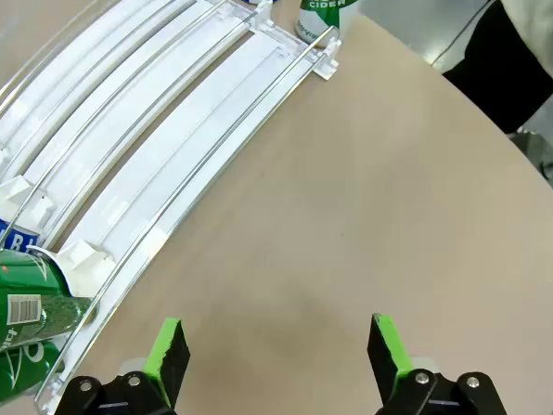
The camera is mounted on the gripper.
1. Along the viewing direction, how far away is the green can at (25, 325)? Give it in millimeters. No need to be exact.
125 mm
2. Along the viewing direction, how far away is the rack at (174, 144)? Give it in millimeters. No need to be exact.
257 mm
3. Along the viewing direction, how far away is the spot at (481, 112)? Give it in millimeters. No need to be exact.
323 mm
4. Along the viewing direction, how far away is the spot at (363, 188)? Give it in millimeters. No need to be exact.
279 mm
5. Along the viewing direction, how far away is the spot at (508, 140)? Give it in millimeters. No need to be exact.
322 mm
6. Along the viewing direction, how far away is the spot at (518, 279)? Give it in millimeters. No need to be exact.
285 mm
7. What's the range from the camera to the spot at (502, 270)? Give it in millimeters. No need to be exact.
283 mm
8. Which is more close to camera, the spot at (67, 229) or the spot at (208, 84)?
the spot at (67, 229)
